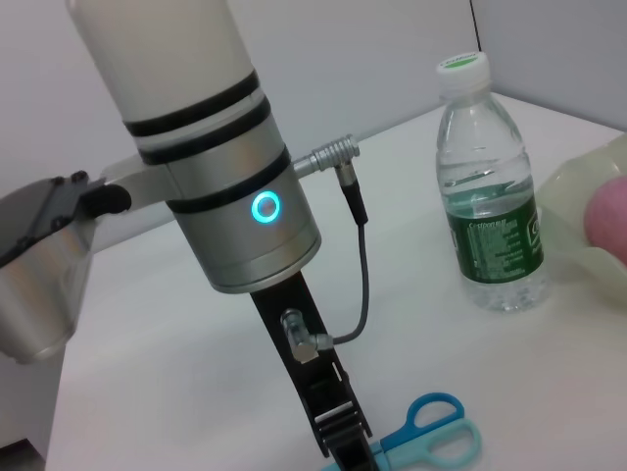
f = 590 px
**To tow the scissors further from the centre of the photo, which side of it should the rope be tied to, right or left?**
Right

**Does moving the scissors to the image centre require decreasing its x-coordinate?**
Yes

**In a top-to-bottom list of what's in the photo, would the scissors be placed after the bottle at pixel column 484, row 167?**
Yes

